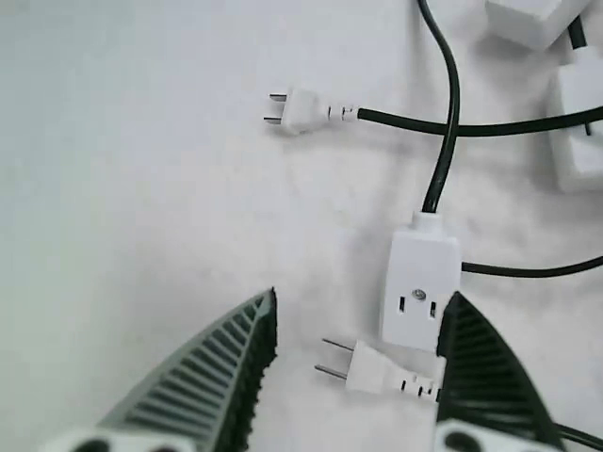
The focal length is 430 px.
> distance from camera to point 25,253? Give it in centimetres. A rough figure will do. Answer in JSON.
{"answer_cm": 23}
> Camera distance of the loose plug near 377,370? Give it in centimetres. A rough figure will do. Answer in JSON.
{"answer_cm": 17}
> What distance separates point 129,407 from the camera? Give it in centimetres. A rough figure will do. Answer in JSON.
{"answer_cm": 8}
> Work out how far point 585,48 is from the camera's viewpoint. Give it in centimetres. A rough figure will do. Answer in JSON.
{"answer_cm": 16}
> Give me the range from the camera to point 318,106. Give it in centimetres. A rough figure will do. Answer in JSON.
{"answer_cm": 19}
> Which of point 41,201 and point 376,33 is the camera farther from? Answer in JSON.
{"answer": "point 41,201"}
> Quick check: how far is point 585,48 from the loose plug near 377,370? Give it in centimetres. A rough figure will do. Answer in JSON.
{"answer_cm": 14}
